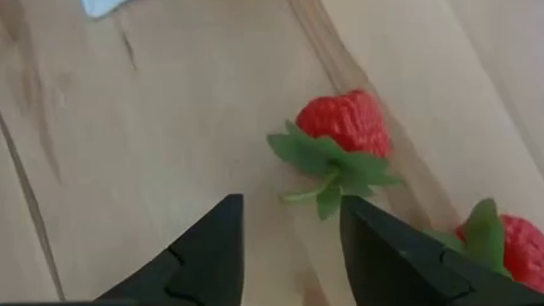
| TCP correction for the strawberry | Right: 1.3 cm, up: 1.4 cm. |
